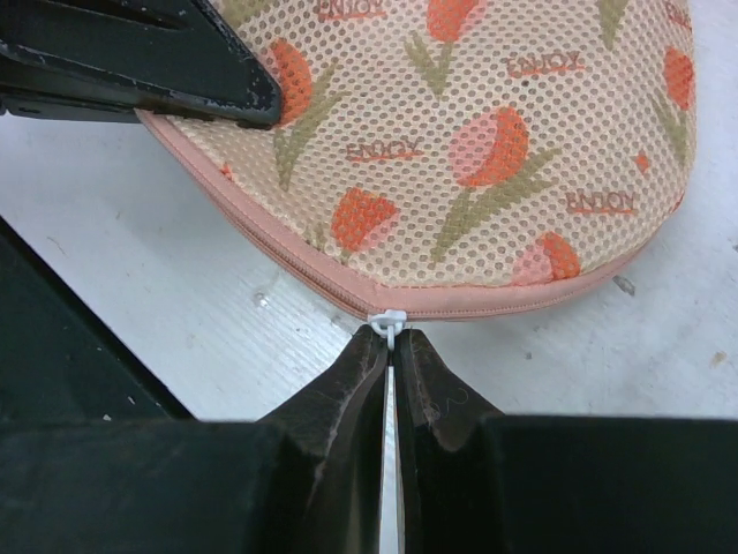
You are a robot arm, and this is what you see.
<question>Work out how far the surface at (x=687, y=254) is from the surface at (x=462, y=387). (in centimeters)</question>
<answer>13.8 cm</answer>
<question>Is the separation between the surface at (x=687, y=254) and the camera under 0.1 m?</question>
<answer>Nope</answer>
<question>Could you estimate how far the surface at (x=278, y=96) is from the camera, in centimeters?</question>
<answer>15.7 cm</answer>
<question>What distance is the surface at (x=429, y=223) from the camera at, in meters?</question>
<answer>0.140 m</answer>
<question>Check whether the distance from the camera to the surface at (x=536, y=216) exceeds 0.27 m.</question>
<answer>Nope</answer>
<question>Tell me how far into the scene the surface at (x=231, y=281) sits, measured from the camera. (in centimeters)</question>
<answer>22.9 cm</answer>
